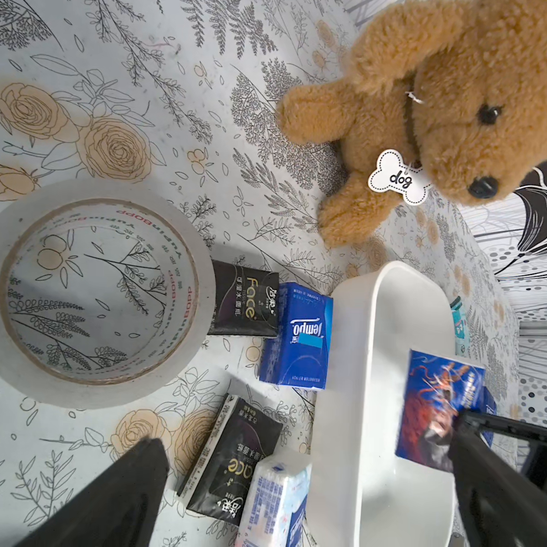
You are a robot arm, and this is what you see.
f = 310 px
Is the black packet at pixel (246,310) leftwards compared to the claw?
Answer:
Yes
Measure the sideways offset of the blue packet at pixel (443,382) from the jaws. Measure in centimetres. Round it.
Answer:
10 cm right, roughly.
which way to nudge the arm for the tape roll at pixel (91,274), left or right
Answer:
Pretty sure it's left.
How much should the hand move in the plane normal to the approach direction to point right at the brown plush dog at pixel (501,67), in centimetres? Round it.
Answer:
In gripper coordinates, pointing the fingers straight at the brown plush dog at pixel (501,67) calls for a shift of 12 cm right and 11 cm up.
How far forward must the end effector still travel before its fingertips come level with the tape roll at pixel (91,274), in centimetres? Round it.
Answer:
Still 9 cm.
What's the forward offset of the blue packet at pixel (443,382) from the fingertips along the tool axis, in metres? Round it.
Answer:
Estimated 0.10 m.
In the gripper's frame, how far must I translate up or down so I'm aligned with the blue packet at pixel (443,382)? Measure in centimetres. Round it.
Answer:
The gripper's vertical error to the blue packet at pixel (443,382), expressed in its own frame, is 8 cm down.
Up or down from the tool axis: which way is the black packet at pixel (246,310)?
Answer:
To aim directly at the black packet at pixel (246,310), the end effector must shift, in its own frame, down.
